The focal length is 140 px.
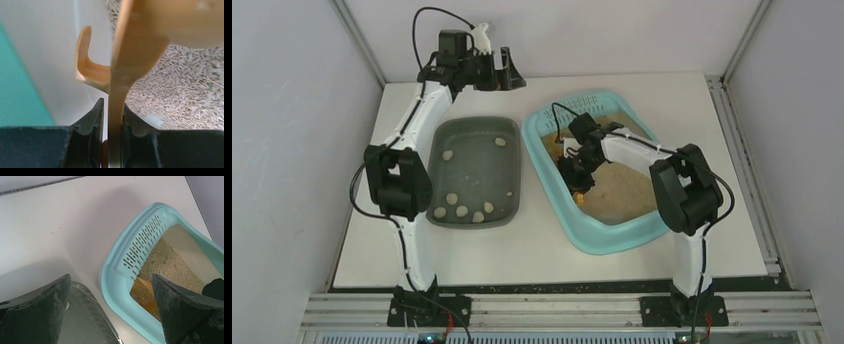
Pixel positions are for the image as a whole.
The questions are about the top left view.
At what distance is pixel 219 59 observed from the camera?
0.299 ft

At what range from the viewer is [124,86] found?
83 millimetres

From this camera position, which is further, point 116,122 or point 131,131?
point 116,122

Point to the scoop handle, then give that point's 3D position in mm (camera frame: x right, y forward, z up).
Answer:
(117, 105), at (3, 88, -14)

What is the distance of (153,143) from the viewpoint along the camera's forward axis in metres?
0.034

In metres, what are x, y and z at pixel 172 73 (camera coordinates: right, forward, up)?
(0.051, 0.117, 0.009)

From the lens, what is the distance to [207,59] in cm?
9.5

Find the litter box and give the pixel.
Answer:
(42, 63)

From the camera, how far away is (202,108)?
120 millimetres

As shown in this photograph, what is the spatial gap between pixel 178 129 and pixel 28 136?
163 millimetres

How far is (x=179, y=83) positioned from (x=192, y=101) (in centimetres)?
2.2

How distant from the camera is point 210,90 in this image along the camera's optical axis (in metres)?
0.106

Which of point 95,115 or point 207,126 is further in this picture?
point 207,126

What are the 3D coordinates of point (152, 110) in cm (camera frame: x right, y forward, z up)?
(4.8, 16.5, -3.2)

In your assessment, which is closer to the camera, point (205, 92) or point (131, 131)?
point (131, 131)

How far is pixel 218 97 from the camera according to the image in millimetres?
105

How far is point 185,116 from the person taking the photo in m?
0.139
